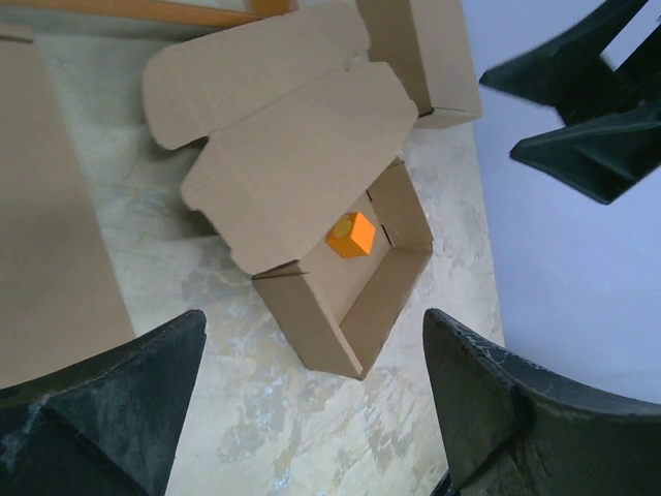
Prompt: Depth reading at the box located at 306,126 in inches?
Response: Approximately 11.4 inches

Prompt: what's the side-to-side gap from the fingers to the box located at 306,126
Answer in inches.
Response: Left: 0.5 inches

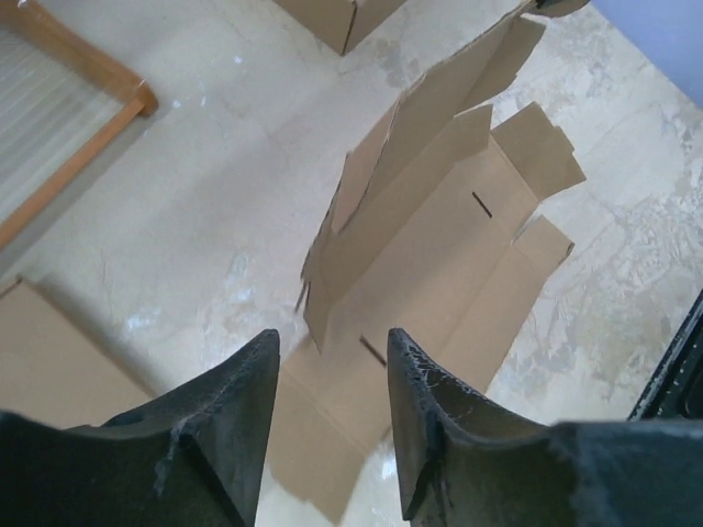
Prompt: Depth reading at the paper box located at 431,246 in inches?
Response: Approximately 14.3 inches

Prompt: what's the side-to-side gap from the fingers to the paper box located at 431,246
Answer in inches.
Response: Right: 2.8 inches

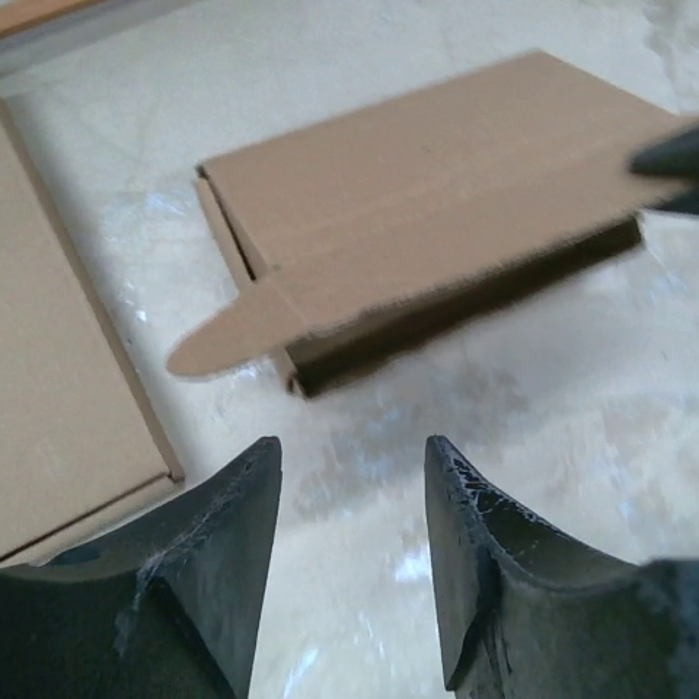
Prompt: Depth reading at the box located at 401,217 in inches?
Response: Approximately 7.5 inches

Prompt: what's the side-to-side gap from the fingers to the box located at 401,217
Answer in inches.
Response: Right: 0.6 inches

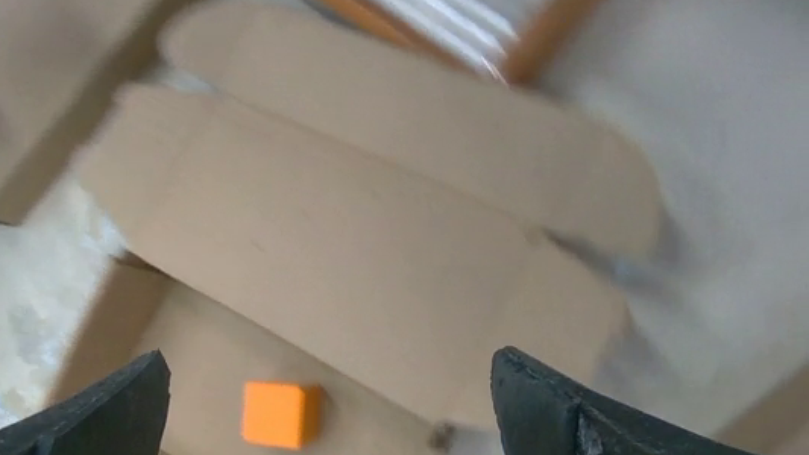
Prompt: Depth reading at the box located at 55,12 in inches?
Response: Approximately 13.2 inches

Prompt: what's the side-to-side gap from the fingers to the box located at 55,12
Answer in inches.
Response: Left: 6.2 inches

